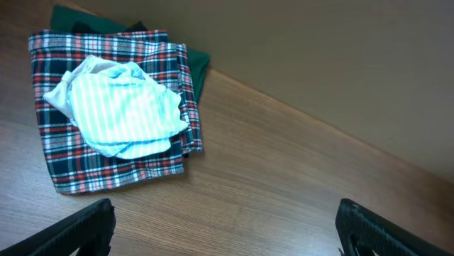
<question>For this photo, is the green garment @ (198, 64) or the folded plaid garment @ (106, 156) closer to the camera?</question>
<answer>It's the folded plaid garment.</answer>
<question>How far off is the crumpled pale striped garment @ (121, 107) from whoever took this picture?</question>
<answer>It's 31.4 centimetres away.</answer>
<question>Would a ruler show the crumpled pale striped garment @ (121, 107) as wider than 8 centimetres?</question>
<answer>yes</answer>
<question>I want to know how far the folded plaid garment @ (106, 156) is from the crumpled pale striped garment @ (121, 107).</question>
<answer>I'd say 7.2 centimetres.</answer>
